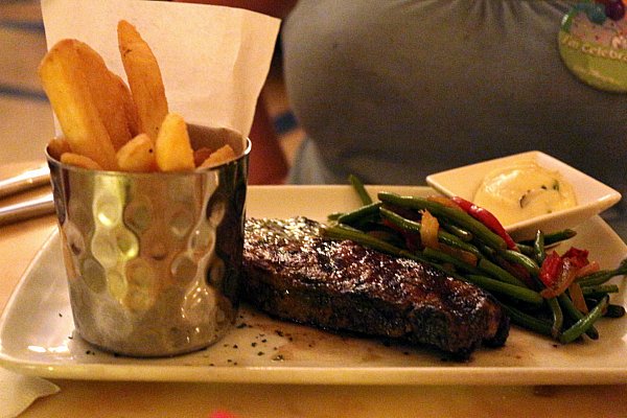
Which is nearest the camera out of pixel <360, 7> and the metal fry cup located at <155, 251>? The metal fry cup located at <155, 251> is in front.
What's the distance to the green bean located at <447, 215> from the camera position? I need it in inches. It's roughly 22.4 inches from the lens.
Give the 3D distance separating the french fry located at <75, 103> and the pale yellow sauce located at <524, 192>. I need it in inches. Approximately 11.0 inches.
